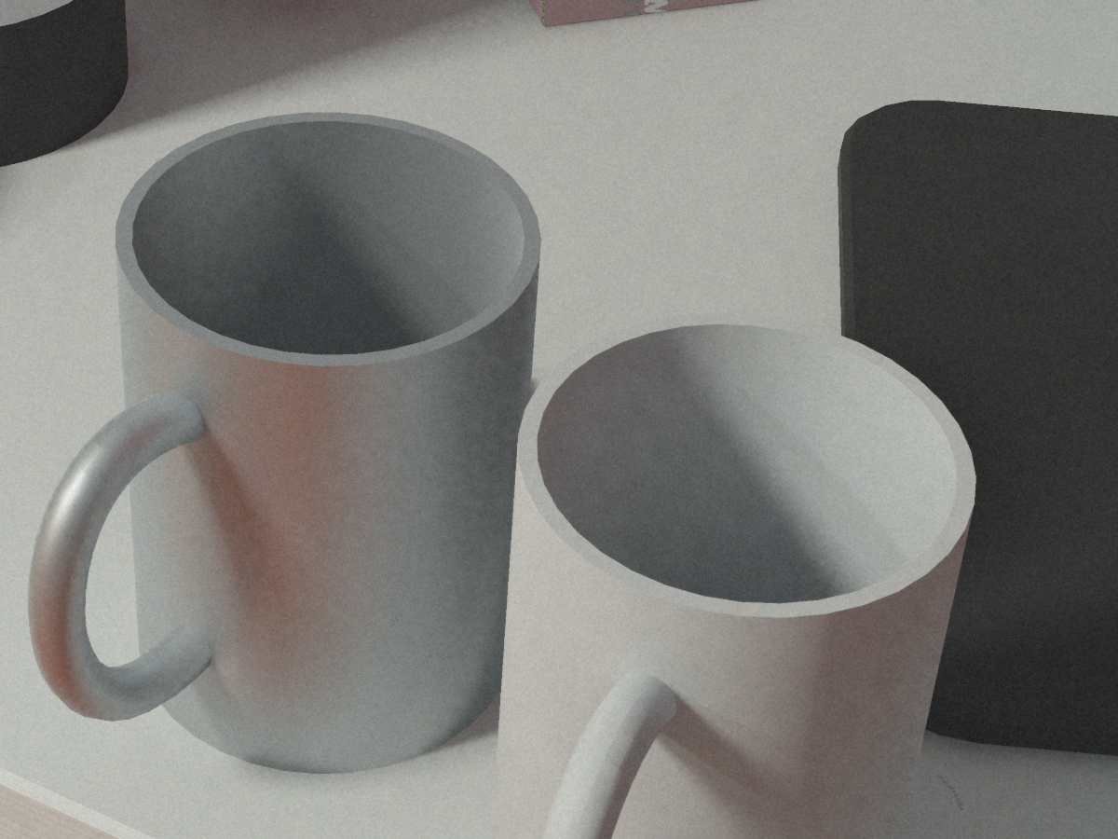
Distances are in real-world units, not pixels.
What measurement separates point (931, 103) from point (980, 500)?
0.502ft

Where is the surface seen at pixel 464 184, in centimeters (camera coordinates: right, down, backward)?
(-1.8, -4.4, -50.2)

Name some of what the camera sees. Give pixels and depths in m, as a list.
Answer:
- mug (306, 467): 0.464 m

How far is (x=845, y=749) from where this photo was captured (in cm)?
42.0

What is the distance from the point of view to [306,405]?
17.89 inches

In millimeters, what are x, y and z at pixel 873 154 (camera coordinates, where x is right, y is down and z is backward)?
(79, -66, -669)

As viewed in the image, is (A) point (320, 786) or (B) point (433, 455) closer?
(B) point (433, 455)

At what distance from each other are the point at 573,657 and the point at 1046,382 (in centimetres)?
22.1

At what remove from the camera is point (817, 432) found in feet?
1.501

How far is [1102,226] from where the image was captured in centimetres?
65.1

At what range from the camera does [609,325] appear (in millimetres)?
626

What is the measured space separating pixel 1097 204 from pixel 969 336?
6.7 centimetres

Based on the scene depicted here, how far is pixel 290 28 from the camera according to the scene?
715mm

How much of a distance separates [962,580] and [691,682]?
0.161 metres

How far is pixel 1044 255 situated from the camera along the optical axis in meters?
0.641

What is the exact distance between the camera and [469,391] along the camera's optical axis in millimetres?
466

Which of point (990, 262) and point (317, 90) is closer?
point (990, 262)

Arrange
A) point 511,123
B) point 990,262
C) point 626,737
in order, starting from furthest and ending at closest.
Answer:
1. point 511,123
2. point 990,262
3. point 626,737
